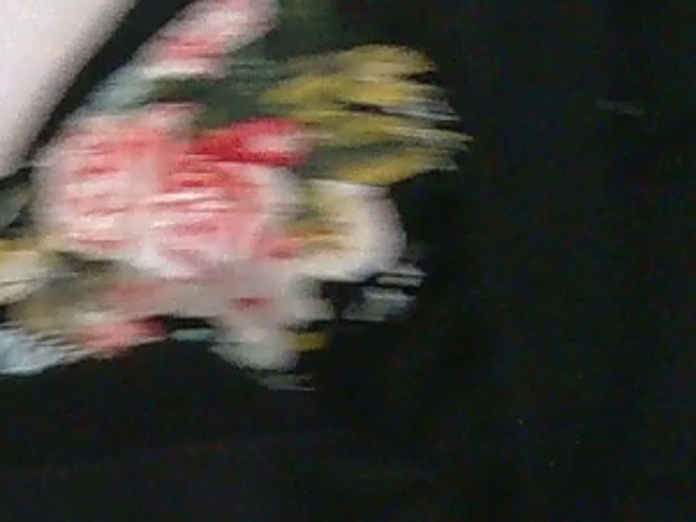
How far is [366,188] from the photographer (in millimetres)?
313

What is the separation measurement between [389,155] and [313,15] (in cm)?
8.7

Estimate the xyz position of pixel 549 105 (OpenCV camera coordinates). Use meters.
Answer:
(0.065, -0.050, 0.318)

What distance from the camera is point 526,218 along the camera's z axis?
300 millimetres

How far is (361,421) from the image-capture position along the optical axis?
11.53 inches

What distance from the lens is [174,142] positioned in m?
0.347

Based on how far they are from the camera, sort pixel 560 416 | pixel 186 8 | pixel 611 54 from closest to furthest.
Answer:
pixel 560 416
pixel 611 54
pixel 186 8

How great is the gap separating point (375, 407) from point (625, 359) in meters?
0.078

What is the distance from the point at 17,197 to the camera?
0.382m

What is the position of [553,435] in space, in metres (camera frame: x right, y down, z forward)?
(0.063, 0.054, 0.286)

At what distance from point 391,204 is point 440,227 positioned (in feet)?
0.058

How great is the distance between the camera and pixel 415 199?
0.310 metres

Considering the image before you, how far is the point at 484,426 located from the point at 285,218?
95mm

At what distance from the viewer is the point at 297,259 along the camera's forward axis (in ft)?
0.990

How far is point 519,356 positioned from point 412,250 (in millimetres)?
50

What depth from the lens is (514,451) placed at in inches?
11.25

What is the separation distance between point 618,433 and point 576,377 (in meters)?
0.022

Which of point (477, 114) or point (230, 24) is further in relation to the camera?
point (230, 24)

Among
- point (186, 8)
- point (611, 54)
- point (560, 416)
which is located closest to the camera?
point (560, 416)

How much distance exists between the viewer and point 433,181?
315 mm

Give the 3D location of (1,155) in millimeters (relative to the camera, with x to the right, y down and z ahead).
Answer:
(-169, -52, 435)

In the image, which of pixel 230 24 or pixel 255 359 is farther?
pixel 230 24

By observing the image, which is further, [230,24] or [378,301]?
[230,24]
